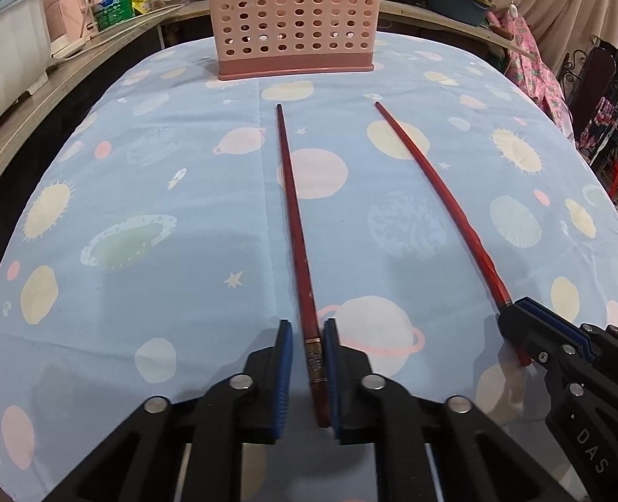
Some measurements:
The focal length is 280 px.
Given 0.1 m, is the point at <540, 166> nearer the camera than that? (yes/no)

no

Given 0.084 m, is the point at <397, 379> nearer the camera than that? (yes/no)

no

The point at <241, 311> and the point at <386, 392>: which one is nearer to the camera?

the point at <386, 392>

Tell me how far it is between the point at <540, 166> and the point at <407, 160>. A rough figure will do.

0.16 m

